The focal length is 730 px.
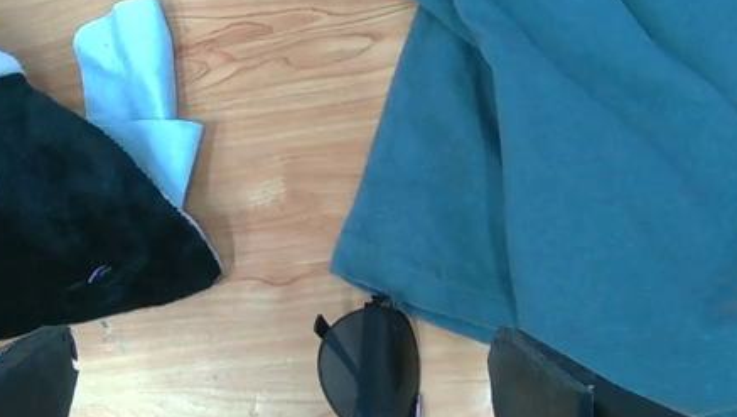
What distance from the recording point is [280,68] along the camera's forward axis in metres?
0.368

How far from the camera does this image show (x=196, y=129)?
1.154 feet

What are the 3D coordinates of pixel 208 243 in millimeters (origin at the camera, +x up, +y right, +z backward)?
(-17, -77, -341)

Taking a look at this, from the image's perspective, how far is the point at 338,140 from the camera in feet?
1.182

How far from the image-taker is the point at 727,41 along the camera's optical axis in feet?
1.090

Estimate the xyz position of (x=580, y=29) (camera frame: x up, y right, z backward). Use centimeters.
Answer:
(7.6, 9.0, -32.2)

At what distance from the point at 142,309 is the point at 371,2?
19.2cm

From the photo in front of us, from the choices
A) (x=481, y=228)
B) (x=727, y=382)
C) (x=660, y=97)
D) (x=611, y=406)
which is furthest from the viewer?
(x=481, y=228)

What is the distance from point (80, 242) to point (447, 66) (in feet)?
0.615

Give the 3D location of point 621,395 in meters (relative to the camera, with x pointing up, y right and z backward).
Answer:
(-0.028, 0.037, -0.108)

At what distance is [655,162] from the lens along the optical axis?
1.014 feet

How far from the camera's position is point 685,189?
1.013 feet

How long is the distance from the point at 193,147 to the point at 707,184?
230mm

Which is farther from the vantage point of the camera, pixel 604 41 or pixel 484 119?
pixel 484 119

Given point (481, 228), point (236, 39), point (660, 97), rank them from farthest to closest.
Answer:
point (236, 39) → point (481, 228) → point (660, 97)

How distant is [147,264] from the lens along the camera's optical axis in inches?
12.77

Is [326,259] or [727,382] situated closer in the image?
[727,382]

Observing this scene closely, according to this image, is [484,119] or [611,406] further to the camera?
[484,119]

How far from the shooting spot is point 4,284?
29.9 cm

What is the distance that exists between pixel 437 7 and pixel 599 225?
0.124 meters

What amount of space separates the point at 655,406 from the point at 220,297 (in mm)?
275

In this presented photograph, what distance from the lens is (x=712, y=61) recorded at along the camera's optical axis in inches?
13.03

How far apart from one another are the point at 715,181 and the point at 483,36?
113 mm
